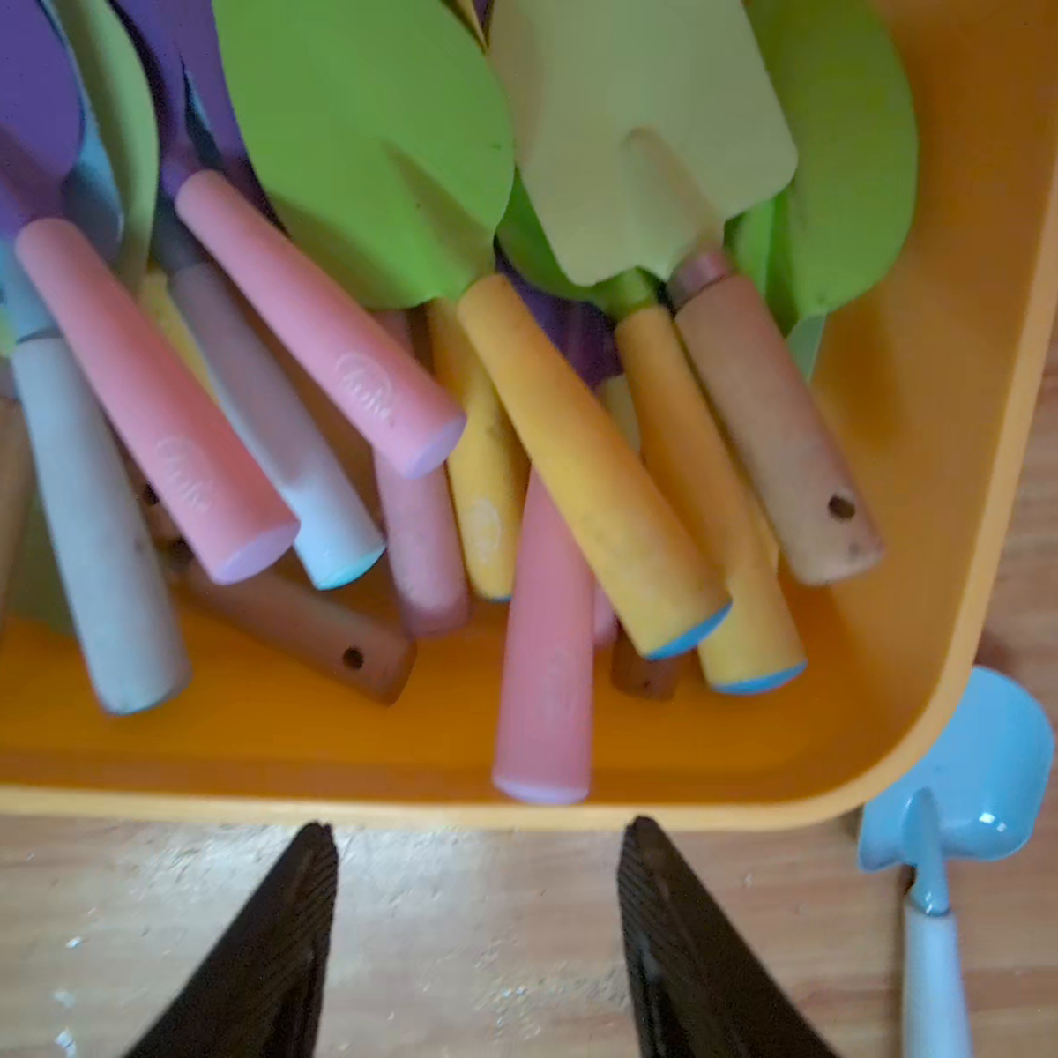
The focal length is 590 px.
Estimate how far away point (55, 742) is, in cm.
16.8
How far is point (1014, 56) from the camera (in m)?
0.142
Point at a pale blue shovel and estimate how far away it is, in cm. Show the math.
Pixel: (960, 809)
Endpoints: (903, 980), (990, 670)
Apparent span = sqrt((990 - 903)**2 + (980 - 670)**2) = 322 px
Real span ~ 13.2 cm
Distance from the camera = focal length * real span / apparent span = 590 * 13.2 / 322 = 24.2 cm
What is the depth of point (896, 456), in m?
0.178
